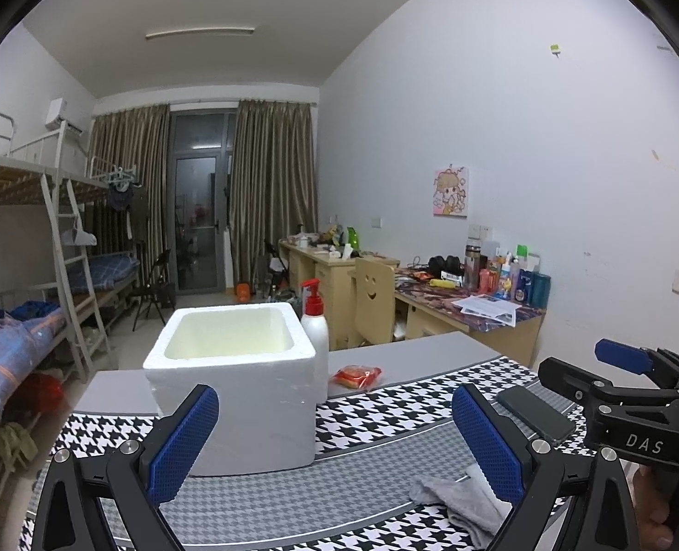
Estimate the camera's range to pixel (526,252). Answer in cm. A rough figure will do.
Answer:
112 cm
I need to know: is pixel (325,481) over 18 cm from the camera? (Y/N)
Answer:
Y
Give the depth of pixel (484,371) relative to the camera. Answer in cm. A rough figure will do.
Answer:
52 cm
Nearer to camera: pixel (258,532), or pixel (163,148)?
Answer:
pixel (258,532)
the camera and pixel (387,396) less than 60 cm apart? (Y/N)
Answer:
Y
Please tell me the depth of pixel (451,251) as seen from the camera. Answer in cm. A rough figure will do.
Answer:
162 cm
